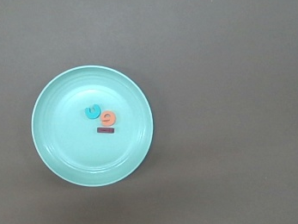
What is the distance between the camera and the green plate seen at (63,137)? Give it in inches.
21.4 in

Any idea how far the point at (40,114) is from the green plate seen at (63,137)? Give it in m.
0.054 m

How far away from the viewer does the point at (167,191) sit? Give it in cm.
58.0 cm

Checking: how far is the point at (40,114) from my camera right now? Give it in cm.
52.6 cm

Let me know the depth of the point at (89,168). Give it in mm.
551 mm

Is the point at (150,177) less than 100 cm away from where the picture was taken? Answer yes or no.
yes

